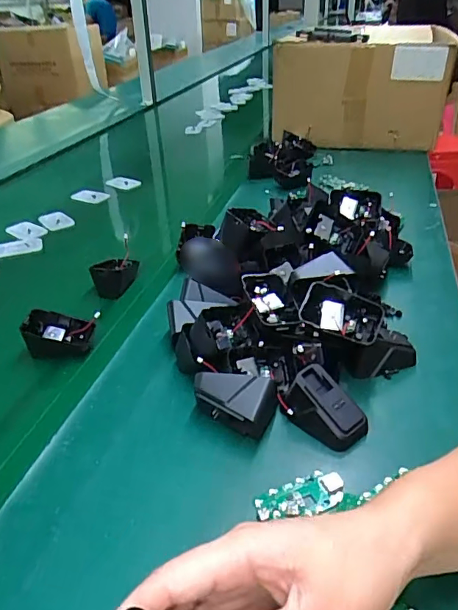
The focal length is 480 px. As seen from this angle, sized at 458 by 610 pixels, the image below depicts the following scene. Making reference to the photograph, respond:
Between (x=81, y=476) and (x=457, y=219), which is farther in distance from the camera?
(x=457, y=219)

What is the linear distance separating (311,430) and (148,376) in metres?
0.164

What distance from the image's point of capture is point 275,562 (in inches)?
7.94

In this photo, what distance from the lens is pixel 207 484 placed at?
0.358 m

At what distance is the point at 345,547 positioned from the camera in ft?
0.675

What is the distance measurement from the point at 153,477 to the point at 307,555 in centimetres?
19.1

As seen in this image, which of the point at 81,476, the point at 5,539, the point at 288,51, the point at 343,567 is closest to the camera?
the point at 343,567

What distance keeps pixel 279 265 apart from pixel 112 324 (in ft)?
0.788

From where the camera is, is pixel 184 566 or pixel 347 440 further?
pixel 347 440

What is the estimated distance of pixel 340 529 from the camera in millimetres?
214

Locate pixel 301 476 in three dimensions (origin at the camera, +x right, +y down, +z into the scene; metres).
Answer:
(0.054, 0.128, 0.360)

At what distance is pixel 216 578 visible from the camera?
20.1 centimetres

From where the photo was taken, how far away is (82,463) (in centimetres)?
37.7

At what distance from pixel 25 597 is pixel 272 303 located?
31.0cm

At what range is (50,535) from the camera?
323 mm

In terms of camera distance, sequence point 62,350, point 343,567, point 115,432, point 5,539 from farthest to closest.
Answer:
point 62,350 > point 115,432 > point 5,539 > point 343,567

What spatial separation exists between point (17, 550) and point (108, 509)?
0.061 meters

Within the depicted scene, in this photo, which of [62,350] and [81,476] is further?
[62,350]

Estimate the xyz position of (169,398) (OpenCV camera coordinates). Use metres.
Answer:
(-0.054, 0.085, 0.438)

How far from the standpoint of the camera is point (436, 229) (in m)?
0.730

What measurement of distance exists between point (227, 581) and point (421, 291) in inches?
18.63

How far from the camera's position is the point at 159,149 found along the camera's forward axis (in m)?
1.868

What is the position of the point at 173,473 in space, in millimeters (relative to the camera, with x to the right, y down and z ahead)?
(-42, 129, 370)
